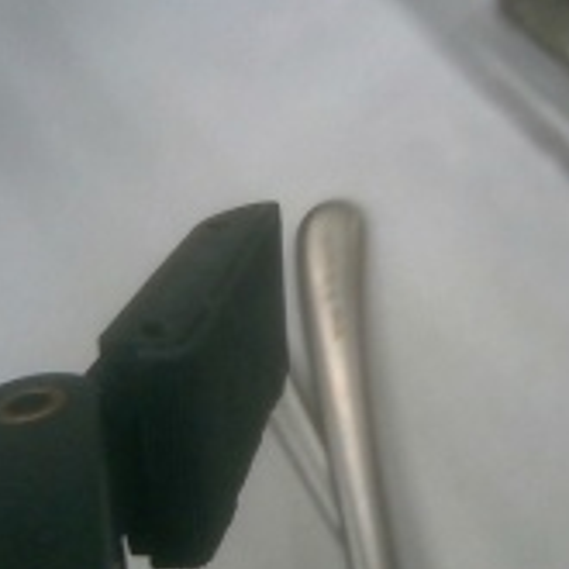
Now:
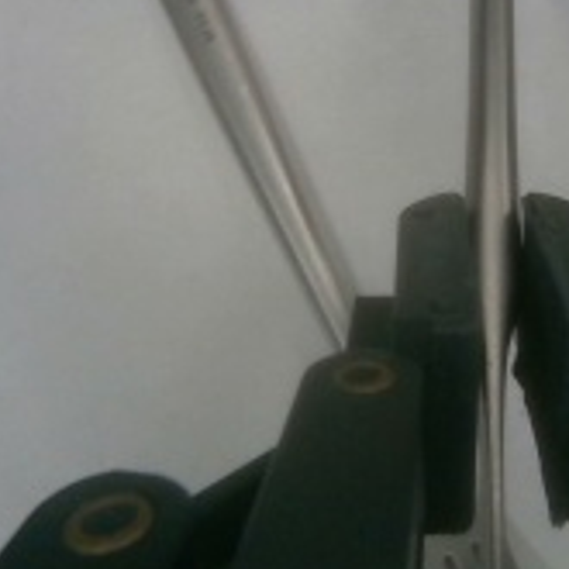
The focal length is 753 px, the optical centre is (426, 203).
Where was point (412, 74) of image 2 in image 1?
[432, 371]
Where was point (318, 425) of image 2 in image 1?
on the gripper
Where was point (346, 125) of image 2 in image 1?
[378, 425]
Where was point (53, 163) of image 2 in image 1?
hidden
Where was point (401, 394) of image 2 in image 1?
on the gripper
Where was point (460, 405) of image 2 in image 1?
on the gripper
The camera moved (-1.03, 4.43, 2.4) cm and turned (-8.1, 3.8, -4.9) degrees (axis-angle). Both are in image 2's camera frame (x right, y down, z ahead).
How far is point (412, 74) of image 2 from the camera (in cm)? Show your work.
In image 1: (432, 371)
Lens distortion: small
Without the rotation = (432, 371) rotated by (8.1, -3.8, 4.9) degrees = (373, 260)
Disparity in y = 260 − 74 = 186 px
Pixels from centre = 260 − 203 = 57 px
Depth = (focal length × move down − pixels from centre × move ahead) / disparity = (753 × 4.43 − 57 × 2.4) / 186 = (3335.79 − 136.8) / 186 = 3198.99 / 186 = 17.2 cm
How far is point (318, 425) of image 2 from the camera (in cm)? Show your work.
In image 1: it moves with the camera, so can't triangulate
Depth by eye ≈ 6.2 cm
